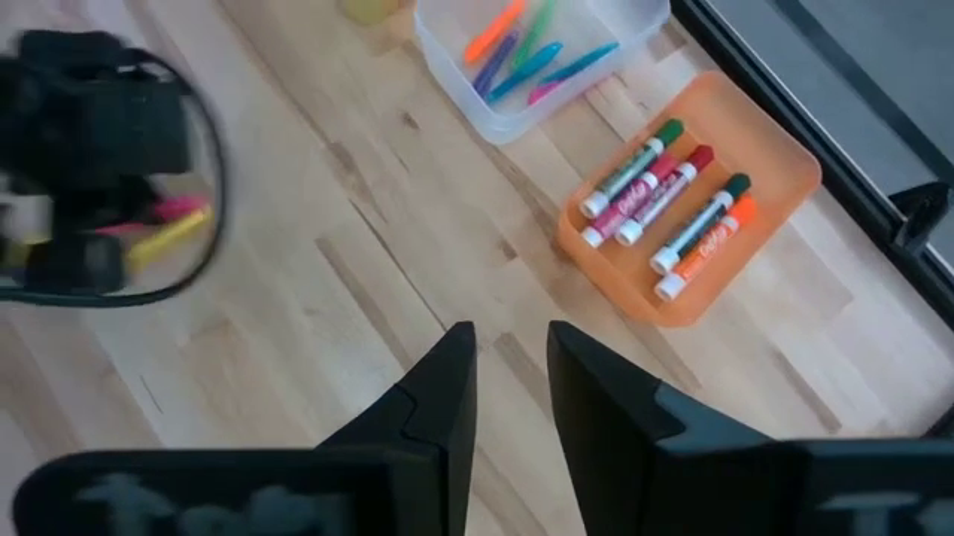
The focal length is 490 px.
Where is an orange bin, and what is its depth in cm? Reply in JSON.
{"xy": [726, 124], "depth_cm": 41.7}
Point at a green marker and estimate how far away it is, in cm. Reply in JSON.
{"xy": [617, 180], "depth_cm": 41.3}
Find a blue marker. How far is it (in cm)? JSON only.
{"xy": [538, 61], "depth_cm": 44.4}
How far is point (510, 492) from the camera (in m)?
0.37
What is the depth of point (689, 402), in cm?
7.1
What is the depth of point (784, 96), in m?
0.44
